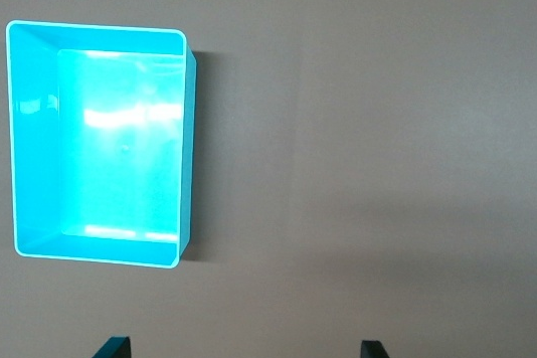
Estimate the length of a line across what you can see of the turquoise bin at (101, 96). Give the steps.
True size: about 32.6 cm
Edges: (93, 260), (101, 26)
Size in pixels = sqrt((101 - 93)^2 + (260 - 26)^2) = 234 px
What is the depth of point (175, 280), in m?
0.663
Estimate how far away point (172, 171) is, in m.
0.634
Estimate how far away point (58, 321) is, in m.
0.685
